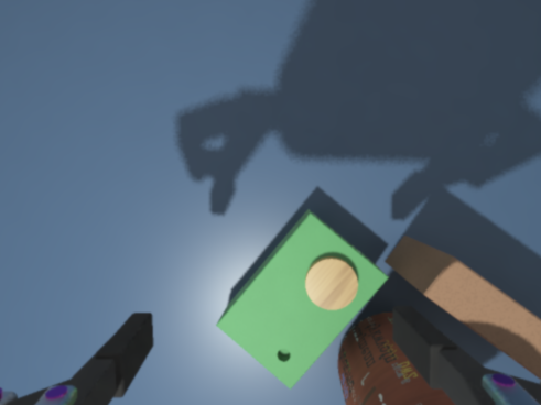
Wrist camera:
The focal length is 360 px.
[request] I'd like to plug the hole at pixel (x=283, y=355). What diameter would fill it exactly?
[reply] Approx. 0.7 cm
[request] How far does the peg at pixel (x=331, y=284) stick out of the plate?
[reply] Approx. 0.6 cm
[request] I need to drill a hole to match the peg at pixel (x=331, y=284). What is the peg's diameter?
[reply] Approx. 2.7 cm
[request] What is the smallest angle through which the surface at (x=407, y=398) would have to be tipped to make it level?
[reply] Approx. 90°
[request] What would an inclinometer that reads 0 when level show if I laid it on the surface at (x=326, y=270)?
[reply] Approx. 0°
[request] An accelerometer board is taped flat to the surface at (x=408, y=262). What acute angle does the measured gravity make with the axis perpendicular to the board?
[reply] Approx. 90°
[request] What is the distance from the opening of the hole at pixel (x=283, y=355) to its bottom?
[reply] Approx. 0.6 cm
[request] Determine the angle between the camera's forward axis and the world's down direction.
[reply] Approx. 5°
